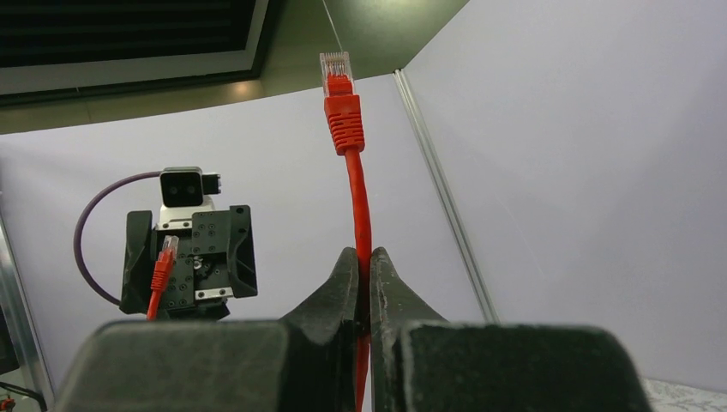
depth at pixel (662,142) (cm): 62.5
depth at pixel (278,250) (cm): 91.0
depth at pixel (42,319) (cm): 71.2
